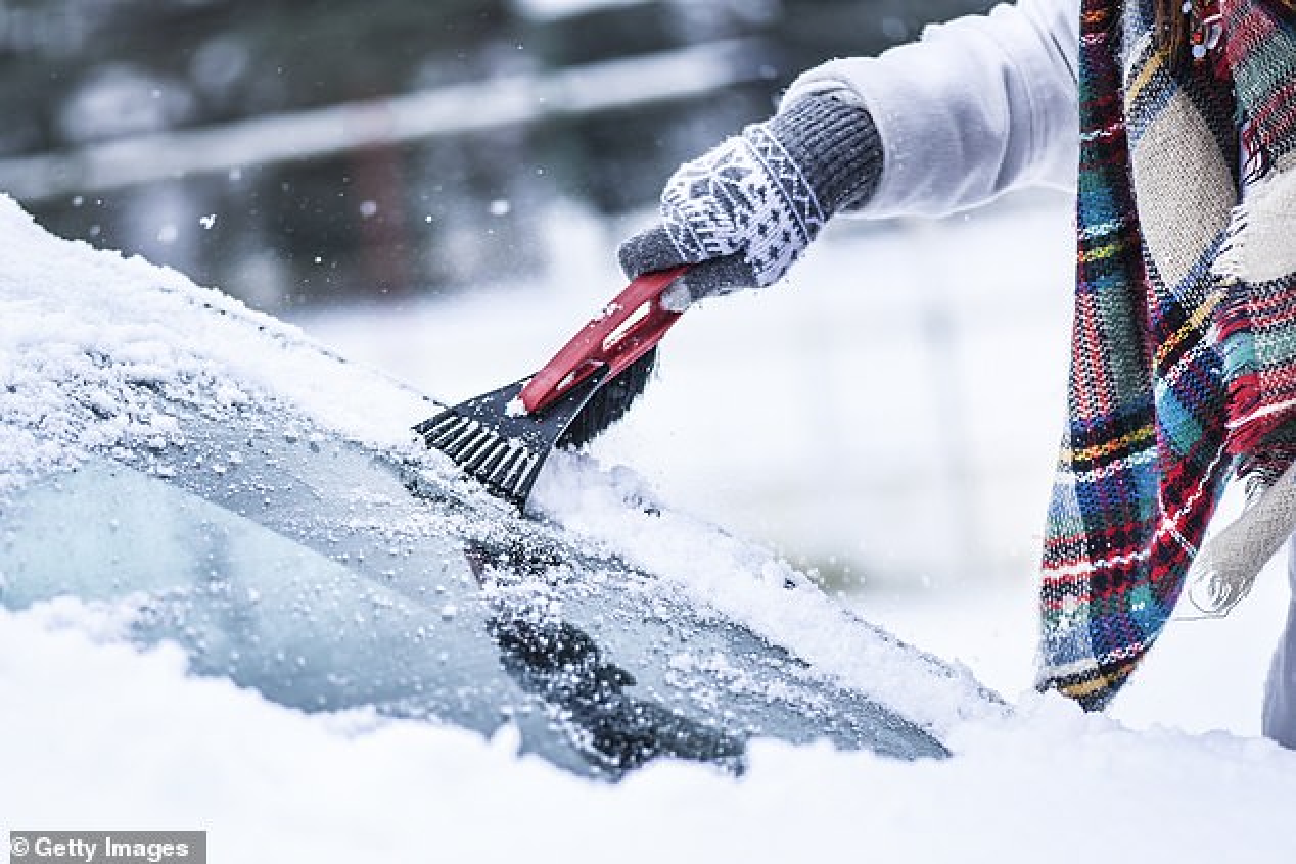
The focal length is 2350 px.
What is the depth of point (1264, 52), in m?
1.198
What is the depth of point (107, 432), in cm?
104.5
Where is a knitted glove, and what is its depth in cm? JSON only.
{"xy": [759, 199], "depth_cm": 136.1}
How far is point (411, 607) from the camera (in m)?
0.997
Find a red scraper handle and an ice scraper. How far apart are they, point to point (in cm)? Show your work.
Red scraper handle: at (608, 340), depth ~ 130.7 cm
Ice scraper: at (559, 395), depth ~ 128.0 cm
Offset across the image ~ 4.1 cm
Depth offset = 130.7 - 128.0 = 2.7 cm
Distance = sqrt(offset across the image**2 + depth offset**2) = sqrt(4.1**2 + 2.7**2) = 4.9 cm
